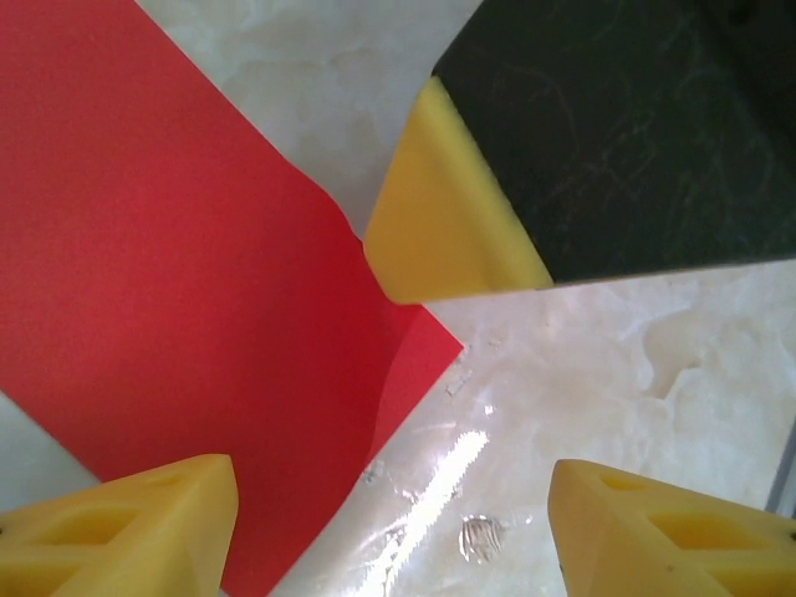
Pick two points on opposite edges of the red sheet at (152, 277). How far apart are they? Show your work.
Actual size ≈ 9.6 cm
Endpoints: (22, 408), (278, 153)
Size in pixels = √((278 - 22)² + (408 - 153)²) = 361 px
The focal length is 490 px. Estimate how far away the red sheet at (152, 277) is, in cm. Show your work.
Distance = focal length × actual size / size in pixels = 490 × 9.6 / 361 = 13.0 cm
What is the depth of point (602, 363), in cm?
18.4
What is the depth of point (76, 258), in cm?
12.5
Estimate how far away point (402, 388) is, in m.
0.152
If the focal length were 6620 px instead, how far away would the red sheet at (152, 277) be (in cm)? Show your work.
Distance = focal length × actual size / size in pixels = 6620 × 9.6 / 361 = 176.0 cm
